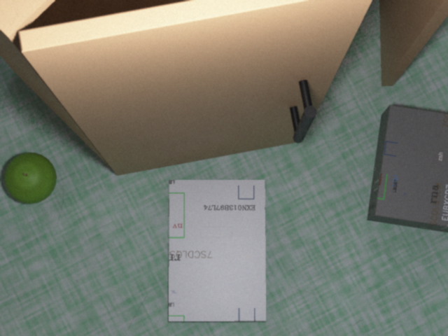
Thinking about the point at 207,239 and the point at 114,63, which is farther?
the point at 207,239

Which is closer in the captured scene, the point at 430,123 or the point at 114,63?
the point at 114,63

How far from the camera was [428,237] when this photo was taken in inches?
51.96

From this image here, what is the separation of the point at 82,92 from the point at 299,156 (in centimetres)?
54.2

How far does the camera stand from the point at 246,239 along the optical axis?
1.303 metres

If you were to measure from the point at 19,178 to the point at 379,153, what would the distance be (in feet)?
1.414

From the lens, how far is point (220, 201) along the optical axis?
4.296ft

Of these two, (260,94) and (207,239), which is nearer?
(260,94)

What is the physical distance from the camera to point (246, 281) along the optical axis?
129.7 centimetres

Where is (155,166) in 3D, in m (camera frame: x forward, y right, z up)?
(1.312, -0.083, 0.001)

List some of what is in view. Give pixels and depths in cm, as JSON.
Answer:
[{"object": "book", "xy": [217, 250], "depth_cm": 130.2}]

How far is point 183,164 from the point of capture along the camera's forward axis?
4.364 ft

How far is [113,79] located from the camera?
2.647 ft

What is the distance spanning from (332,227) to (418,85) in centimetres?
21.0

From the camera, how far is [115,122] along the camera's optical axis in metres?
0.980

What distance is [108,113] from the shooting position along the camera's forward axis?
929mm

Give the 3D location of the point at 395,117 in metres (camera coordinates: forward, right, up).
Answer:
(1.269, 0.203, 0.060)

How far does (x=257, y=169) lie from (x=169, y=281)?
17.5 cm
